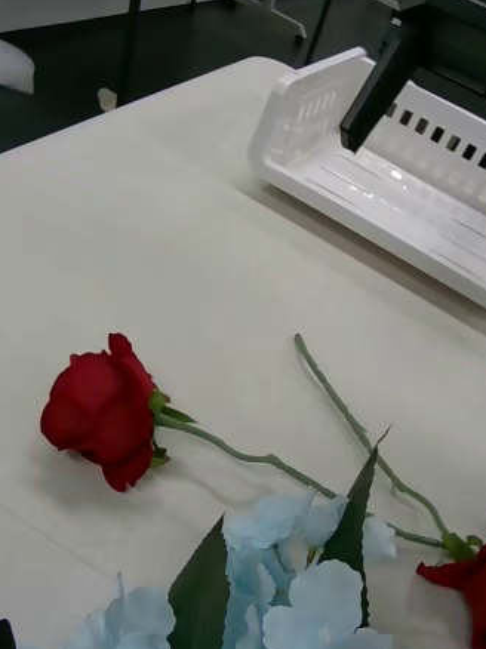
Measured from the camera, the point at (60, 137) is 0.653 metres away.
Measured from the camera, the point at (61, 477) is 0.367 metres away.
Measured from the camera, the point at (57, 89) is 2.254 metres away.
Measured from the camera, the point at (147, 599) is 0.263 metres away.
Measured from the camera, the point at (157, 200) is 0.616 metres away.
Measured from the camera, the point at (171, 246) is 0.567 metres away.
